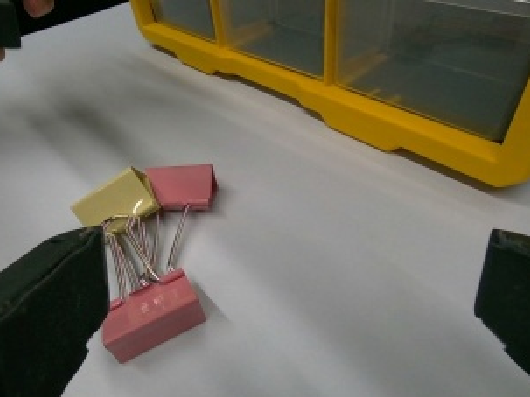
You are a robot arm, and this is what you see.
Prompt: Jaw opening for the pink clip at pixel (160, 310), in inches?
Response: 1.0 inches

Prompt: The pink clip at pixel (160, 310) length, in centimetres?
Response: 4.1 centimetres

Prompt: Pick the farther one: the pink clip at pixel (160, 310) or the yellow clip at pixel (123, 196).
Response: The yellow clip

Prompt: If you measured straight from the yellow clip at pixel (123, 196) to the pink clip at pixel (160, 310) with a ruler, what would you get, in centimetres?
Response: 7.5 centimetres

